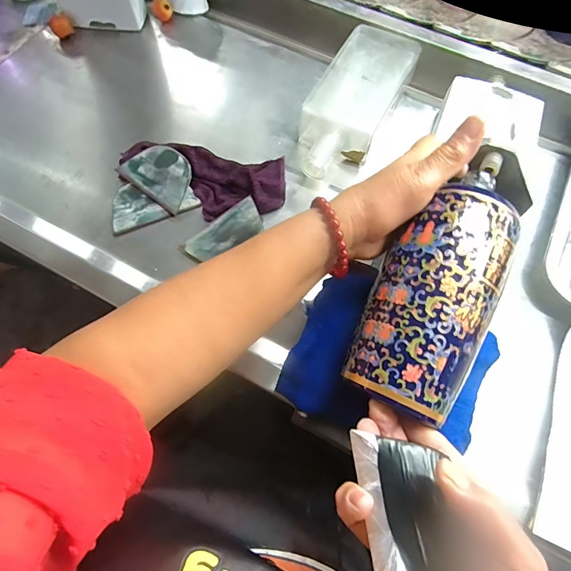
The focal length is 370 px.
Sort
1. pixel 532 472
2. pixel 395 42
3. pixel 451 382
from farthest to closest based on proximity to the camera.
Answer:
pixel 395 42 → pixel 532 472 → pixel 451 382

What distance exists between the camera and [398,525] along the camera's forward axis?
0.676 ft

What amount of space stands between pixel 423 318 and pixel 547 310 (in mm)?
231

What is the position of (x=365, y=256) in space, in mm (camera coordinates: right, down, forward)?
(62, -22, 287)

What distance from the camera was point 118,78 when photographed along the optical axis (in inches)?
22.68

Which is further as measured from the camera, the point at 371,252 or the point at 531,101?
the point at 531,101

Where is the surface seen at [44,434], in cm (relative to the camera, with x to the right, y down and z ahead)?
(-12.0, 7.4, 18.6)

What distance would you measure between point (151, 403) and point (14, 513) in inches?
3.56

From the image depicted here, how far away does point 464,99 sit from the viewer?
0.433m

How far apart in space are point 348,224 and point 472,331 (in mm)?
107

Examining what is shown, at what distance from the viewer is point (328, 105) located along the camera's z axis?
425 millimetres

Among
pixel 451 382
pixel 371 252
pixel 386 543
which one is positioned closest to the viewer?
pixel 386 543

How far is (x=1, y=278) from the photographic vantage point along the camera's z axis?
3.308ft

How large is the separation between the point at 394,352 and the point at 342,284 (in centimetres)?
10.9

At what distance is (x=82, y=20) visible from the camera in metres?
0.528

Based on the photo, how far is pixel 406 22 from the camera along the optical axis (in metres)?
0.496

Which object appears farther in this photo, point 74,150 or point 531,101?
point 74,150

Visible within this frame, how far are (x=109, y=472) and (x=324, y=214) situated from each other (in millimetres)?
202

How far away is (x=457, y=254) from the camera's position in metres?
0.243

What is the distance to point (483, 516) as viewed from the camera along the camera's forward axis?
18.2 centimetres

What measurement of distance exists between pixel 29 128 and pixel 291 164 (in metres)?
0.392

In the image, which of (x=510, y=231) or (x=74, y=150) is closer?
(x=510, y=231)

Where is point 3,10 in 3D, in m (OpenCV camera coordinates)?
(-0.416, -0.406, 0.551)
